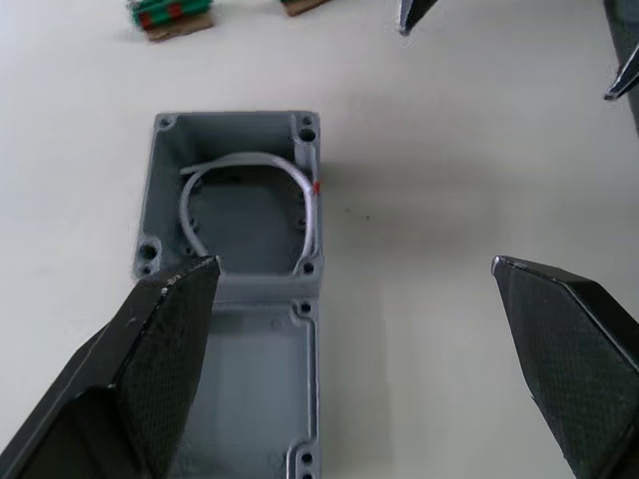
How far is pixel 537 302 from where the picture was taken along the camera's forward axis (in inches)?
3.21

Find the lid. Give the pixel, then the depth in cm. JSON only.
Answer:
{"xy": [249, 385], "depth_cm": 17.4}

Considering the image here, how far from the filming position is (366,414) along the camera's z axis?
0.171m

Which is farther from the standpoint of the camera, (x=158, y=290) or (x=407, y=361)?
(x=407, y=361)

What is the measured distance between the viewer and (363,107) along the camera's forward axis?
0.227 m

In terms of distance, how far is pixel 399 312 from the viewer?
187 mm

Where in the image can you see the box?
(236,205)

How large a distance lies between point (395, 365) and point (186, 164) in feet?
0.462

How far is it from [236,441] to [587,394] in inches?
5.62

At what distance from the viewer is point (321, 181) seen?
20.9cm

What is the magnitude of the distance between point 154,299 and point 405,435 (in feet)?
0.462

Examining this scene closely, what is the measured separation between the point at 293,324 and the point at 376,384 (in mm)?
46

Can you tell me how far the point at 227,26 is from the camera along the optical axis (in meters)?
0.248

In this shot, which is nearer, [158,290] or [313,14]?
[158,290]

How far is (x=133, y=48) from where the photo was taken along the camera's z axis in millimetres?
240

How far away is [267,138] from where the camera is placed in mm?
189

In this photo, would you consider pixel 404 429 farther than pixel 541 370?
Yes

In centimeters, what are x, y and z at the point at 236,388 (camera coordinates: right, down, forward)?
(-3.7, 6.7, 17.4)

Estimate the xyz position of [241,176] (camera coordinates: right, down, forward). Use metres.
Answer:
(-0.042, -0.033, 0.208)
